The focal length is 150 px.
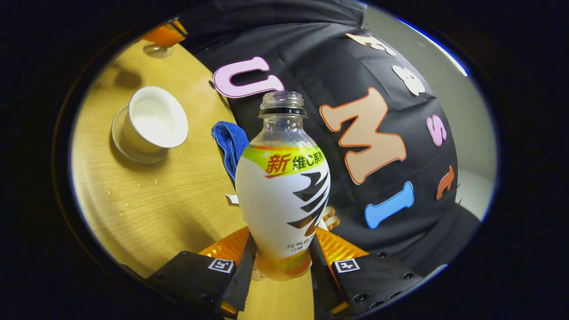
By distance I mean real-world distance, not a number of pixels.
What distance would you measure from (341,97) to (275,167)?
64.4 cm

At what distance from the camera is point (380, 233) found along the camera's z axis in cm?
66.9

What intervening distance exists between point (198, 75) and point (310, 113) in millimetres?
526

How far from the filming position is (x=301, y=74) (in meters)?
0.579

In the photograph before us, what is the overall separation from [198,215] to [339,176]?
570 mm

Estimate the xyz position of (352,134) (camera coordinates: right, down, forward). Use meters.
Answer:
(0.286, -0.143, 0.543)

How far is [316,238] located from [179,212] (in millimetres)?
183

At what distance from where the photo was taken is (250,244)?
3.77 inches

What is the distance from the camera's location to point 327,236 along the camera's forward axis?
10.5 cm

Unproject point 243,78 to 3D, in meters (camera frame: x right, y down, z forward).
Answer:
(-0.216, -0.516, 0.610)

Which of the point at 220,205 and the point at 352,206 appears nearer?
the point at 220,205

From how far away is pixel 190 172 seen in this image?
0.221m

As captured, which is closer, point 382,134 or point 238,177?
point 238,177

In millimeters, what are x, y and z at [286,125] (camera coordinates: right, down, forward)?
(1, -26, 83)

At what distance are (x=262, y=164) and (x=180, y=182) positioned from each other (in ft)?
0.646

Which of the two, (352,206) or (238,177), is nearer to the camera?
(238,177)

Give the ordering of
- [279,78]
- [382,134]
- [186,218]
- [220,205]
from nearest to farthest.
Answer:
[186,218] < [220,205] < [382,134] < [279,78]

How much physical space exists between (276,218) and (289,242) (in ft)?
0.089

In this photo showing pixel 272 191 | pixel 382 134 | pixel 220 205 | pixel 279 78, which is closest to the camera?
pixel 272 191

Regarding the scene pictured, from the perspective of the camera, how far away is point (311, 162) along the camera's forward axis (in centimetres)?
7.2

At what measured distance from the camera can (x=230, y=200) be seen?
30.6 cm

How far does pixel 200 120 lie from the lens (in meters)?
0.330

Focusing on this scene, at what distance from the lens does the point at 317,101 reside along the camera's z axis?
57.3 centimetres
